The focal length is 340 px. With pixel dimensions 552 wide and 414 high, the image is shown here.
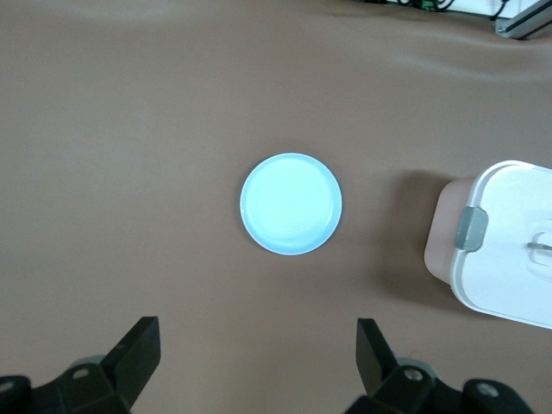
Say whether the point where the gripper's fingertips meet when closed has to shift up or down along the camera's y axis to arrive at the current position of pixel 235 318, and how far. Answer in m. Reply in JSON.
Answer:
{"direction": "down", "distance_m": 0.143}

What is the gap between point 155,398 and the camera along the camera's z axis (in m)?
0.628

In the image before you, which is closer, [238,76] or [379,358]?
[379,358]

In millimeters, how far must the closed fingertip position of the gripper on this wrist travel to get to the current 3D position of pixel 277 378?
549

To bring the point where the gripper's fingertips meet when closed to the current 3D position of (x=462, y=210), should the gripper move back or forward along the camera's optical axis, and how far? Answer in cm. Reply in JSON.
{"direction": "forward", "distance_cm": 34.5}

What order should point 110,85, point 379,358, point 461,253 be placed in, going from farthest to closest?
point 110,85 > point 461,253 > point 379,358

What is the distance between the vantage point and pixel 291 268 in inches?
25.09

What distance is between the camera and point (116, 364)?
115 millimetres

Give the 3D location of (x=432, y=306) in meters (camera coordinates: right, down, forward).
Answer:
(0.308, 0.192, 0.666)

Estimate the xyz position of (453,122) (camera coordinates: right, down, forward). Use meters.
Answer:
(0.341, -0.174, 0.650)

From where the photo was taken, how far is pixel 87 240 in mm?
603

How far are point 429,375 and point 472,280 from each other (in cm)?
46.9

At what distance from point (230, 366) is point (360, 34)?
2.223 ft

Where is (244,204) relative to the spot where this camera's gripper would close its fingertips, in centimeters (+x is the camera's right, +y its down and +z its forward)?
(-5.2, -7.3, 44.6)

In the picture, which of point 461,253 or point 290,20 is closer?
point 461,253

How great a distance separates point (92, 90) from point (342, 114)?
1.493 feet

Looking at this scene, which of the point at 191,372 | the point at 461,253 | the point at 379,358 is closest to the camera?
the point at 379,358

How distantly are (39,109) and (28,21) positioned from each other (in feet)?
0.495

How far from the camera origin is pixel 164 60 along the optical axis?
0.598 m

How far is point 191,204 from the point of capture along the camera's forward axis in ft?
2.018

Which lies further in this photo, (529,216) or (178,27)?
(178,27)

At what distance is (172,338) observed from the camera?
62.5cm

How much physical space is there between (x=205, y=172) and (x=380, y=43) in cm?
41.2

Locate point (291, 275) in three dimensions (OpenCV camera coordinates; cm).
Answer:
(2.5, 12.4, 63.8)

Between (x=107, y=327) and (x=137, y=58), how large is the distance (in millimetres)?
493

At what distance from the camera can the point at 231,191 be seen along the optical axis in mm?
620

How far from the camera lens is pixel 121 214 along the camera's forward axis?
1.986 ft
